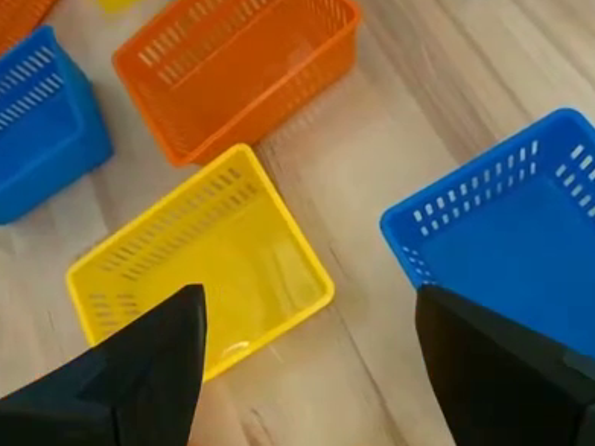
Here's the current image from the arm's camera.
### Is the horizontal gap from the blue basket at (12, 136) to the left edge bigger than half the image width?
no

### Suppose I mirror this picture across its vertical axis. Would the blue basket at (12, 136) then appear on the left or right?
right

